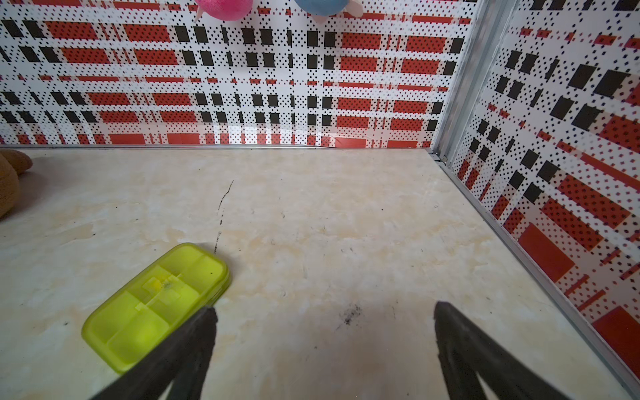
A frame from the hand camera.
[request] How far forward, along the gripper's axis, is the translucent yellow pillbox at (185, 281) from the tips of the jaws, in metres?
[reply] 0.084
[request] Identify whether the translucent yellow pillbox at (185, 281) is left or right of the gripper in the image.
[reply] left
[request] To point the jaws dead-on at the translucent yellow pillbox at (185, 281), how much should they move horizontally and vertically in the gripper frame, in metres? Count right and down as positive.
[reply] (-0.123, 0.065)
